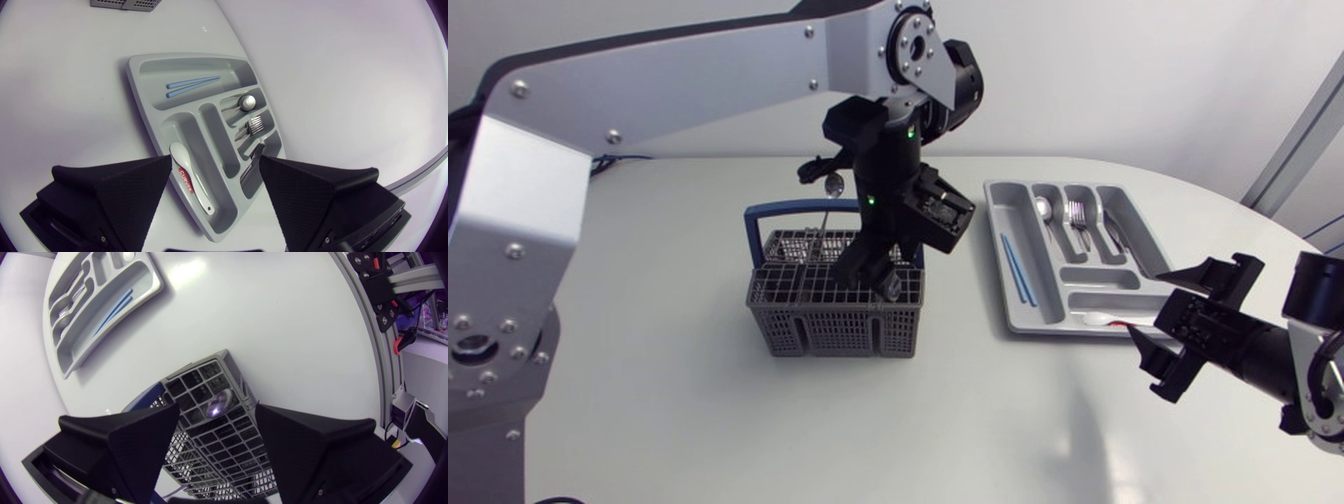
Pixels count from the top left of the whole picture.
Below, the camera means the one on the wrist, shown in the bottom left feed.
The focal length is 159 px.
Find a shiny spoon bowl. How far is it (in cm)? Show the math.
Pixel: (218, 400)
Edges: (206, 416), (232, 394)
Apparent size = √((232 - 206)² + (416 - 394)²) = 34 px
Physical size ≈ 3.0 cm
Depth = focal length × physical size / apparent size = 159 × 3.0 / 34 = 14.0 cm
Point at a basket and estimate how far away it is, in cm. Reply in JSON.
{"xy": [224, 435], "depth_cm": 16.0}
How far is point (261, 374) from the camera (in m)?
0.257
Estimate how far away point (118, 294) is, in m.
0.257
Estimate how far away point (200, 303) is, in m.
0.247
